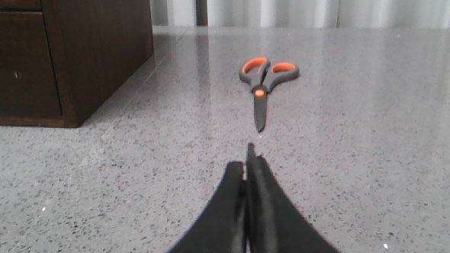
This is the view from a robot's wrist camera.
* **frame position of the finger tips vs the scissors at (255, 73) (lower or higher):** Lower.
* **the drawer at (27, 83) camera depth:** 34.4 cm.
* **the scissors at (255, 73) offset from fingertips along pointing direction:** 38.0 cm.
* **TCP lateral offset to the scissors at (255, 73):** 1.2 cm to the right.
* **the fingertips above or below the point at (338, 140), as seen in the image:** Below.
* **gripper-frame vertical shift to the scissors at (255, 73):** 9.1 cm down.
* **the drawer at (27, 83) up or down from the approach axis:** Down.
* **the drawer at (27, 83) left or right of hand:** Left.
